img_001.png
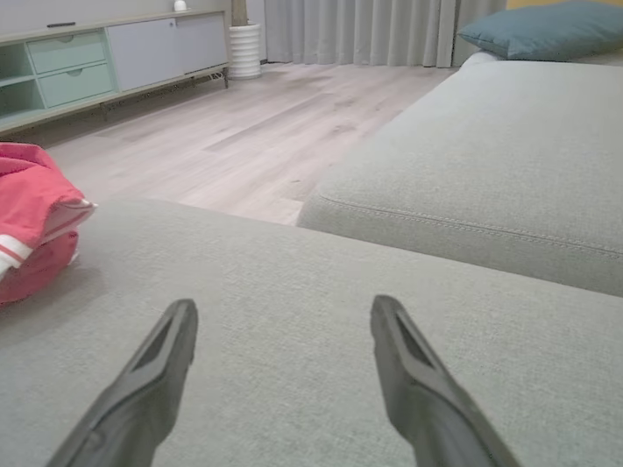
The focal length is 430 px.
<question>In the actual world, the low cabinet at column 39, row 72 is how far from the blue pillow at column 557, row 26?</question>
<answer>That's roughly 2.09m.</answer>
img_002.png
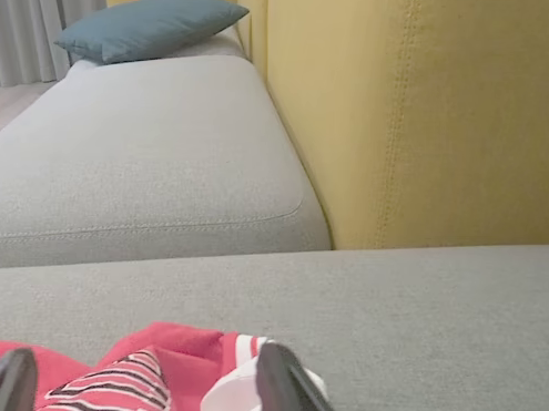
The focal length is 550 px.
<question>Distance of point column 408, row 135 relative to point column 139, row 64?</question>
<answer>Around 1.11m, point to point.</answer>
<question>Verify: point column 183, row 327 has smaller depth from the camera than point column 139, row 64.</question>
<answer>Yes.</answer>
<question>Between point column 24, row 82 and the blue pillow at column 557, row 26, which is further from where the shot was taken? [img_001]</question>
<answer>I'd go with point column 24, row 82.</answer>
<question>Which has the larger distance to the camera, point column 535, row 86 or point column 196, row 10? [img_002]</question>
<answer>It would be point column 196, row 10.</answer>
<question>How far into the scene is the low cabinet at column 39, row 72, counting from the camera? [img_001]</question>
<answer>The camera is 1.98m from the low cabinet at column 39, row 72.</answer>
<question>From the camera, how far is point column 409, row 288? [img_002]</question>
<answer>I'd estimate 0.42m.</answer>
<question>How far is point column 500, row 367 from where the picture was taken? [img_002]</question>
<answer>I'd estimate 0.33m.</answer>
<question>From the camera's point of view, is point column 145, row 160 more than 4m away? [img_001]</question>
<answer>No.</answer>
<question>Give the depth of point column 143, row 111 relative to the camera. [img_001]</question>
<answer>Point column 143, row 111 sits about 2.68m away.</answer>
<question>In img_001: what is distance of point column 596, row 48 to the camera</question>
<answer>1.41m, roughly.</answer>
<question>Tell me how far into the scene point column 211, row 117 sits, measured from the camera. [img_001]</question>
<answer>That's 2.44m.</answer>
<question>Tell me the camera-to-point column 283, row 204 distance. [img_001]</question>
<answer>Around 1.40m.</answer>
